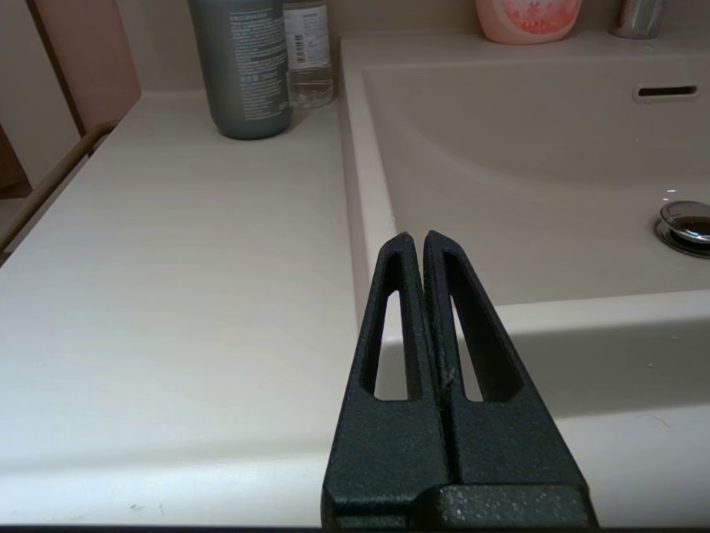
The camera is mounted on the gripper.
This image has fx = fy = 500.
Prompt: Could you estimate how far point <104, 92> is from the camera? Reply in plain English.
Response: I'd say 23.1 inches.

Prompt: Where along the depth axis is point <265, 134>, counting from the camera? Reply in plain English.
Response: Somewhere near 18.1 inches.

Prompt: Let me know the depth of point <705, 449>. Reply in plain English.
Response: The depth is 7.9 inches.

Prompt: Which object, point <493, 170> or point <667, 400>, has more distance to the camera? Reply in plain English.
Response: point <493, 170>

Prompt: Check: point <586, 310> nearer than 3 inches to camera? Return a boolean.
Response: false

Prompt: How far away does point <268, 379> sit from the point where this was shot? Reply in plain English.
Response: Estimated at 9.9 inches.

Prompt: Estimate how far point <586, 310> lies from point <104, 92> in the physical scene. Reply in plain English.
Response: It's about 23.3 inches.

